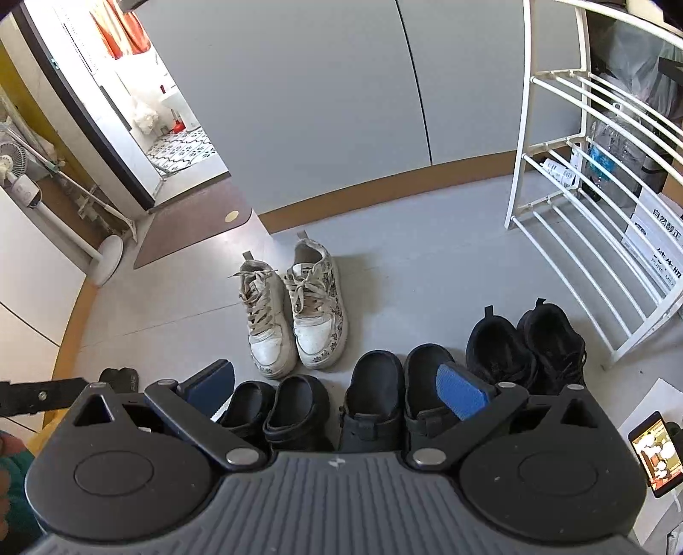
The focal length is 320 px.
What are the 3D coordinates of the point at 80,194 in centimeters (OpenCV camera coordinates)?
(-122.9, -44.9, 108.2)

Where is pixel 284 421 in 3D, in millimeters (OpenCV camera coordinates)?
(-96, 241, 531)

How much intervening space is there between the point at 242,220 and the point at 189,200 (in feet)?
1.448

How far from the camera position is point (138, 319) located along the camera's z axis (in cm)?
92.5

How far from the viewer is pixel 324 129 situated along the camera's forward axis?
662mm

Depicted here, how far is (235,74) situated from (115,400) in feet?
2.233

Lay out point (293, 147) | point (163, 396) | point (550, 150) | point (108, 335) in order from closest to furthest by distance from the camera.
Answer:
point (163, 396), point (550, 150), point (293, 147), point (108, 335)

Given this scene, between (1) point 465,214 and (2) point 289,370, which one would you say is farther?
(1) point 465,214

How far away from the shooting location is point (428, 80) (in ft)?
1.853

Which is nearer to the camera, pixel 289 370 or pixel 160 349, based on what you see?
pixel 289 370

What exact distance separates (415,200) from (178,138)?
88.55 inches

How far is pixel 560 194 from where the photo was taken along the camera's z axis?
63.8 cm

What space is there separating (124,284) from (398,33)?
1.274 m

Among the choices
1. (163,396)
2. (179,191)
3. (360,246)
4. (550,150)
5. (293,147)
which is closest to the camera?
(163,396)

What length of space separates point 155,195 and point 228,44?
118.7 cm

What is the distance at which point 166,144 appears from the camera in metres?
2.198

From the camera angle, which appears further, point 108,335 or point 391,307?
point 108,335

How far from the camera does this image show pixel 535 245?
2.085 ft

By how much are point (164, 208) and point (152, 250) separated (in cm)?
29.9

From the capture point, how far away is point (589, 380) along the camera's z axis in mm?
437

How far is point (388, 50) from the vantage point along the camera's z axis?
509 mm

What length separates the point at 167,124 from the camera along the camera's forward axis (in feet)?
7.722

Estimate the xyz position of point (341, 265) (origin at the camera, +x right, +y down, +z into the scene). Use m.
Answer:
(0.008, -0.056, 0.777)
